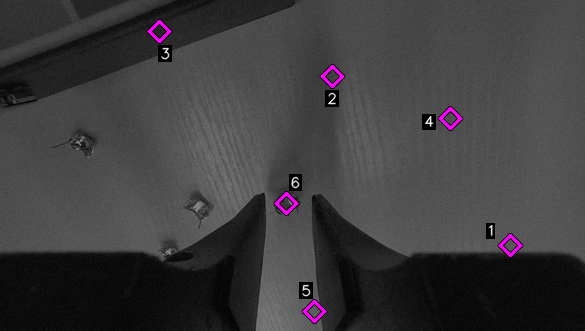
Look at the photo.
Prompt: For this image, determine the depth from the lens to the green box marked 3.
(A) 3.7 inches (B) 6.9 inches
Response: (A) 3.7 inches

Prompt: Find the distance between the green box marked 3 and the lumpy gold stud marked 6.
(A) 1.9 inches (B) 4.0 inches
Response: (B) 4.0 inches

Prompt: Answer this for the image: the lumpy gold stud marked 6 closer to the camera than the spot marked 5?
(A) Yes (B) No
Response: (A) Yes

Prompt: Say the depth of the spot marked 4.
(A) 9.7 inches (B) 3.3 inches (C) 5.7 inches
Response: (C) 5.7 inches

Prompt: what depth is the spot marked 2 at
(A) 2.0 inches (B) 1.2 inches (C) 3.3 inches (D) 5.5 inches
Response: (D) 5.5 inches

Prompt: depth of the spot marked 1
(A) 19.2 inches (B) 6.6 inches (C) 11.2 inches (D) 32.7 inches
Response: (B) 6.6 inches

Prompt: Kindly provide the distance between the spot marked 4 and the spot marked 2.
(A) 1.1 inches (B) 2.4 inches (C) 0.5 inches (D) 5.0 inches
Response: (B) 2.4 inches

